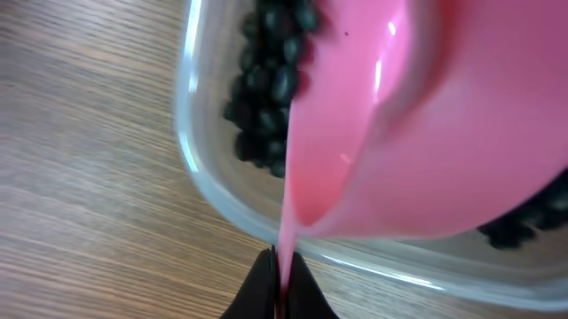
The point at <145, 87> sits 14.9 centimeters from the camera.
The point at <244, 110> is at a depth of 9.4 centimeters.
The point at <382, 264> has a depth from the camera of 18.2 centimeters.
